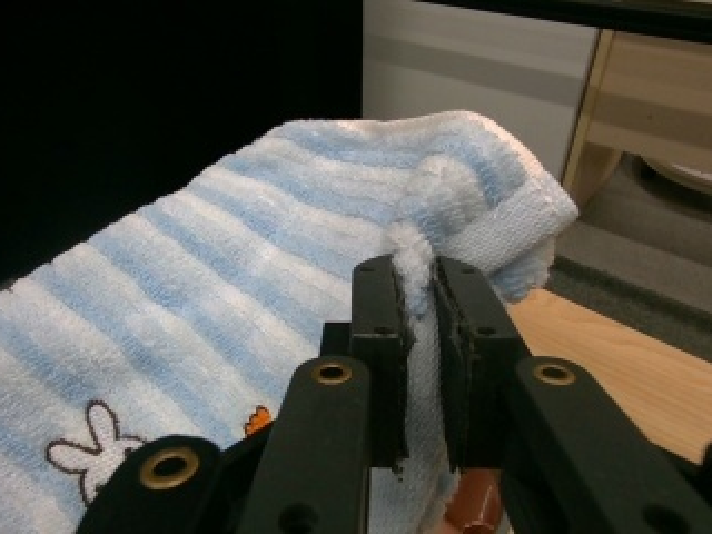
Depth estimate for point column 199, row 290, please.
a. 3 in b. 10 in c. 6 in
c.
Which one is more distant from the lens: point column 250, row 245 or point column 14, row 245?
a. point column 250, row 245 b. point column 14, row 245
b.
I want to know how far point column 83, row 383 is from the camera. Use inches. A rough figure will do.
5 in
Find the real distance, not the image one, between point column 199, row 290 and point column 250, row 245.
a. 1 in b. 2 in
a.
